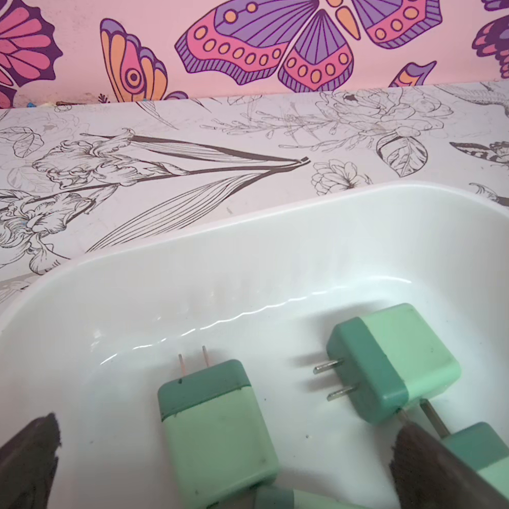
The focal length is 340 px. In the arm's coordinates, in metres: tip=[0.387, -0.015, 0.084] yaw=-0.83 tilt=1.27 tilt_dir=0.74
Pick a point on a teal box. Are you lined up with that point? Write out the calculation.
Teal box: at (220, 447)
Spot straight below the gripper: (229, 489)
Error right in the image ≈ -0.004 m
Error up in the image ≈ 0.013 m
Image right, in the arm's axes = (cos(yaw), sin(yaw)) = (cos(-0.83), sin(-0.83)) = (0.675, -0.738)
Image up, in the arm's axes = (-sin(yaw), cos(yaw)) = (0.738, 0.675)
Move = error right × image right + error up × image up = -0.004 × (0.675, -0.738) + 0.013 × (0.738, 0.675) = (0.007, 0.012) m
Target = tip + move = (0.387, -0.015) + (0.007, 0.012) = (0.394, -0.003) m
Distance to move = √(0.007² + 0.012²) = 0.014 m
Lined up (within 0.02 m)? 0.014 < 0.02, so yes
